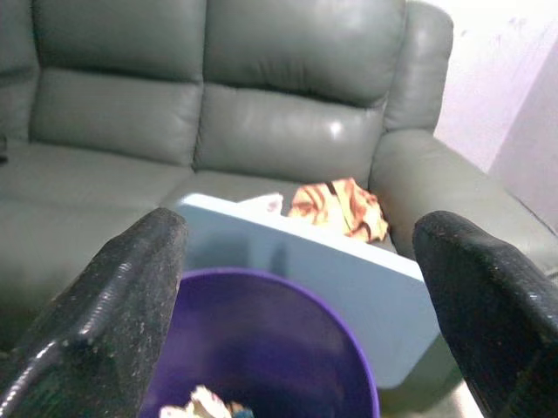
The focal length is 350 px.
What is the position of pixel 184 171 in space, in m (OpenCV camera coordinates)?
(-0.266, -0.094, 0.999)

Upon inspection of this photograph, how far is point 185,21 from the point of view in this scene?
0.948 metres

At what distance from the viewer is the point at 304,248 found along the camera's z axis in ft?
1.454

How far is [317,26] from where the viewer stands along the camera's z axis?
0.904 m

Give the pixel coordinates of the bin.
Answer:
(262,349)

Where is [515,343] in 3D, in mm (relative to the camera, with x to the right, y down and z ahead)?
(41, 24, 61)

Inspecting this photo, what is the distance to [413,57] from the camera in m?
0.975

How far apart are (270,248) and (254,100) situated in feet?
2.080

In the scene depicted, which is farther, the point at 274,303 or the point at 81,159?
the point at 81,159

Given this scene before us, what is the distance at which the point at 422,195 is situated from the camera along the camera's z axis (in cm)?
78.0

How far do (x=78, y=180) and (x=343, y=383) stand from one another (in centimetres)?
78.6

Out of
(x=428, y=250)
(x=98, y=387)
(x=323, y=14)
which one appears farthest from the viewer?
(x=323, y=14)

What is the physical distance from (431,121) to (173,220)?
3.465 ft

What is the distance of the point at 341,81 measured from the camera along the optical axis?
3.098 ft

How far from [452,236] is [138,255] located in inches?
2.73

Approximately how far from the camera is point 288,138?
3.158 feet

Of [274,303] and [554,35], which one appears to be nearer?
[274,303]

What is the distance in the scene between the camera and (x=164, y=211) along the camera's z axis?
3.76 inches
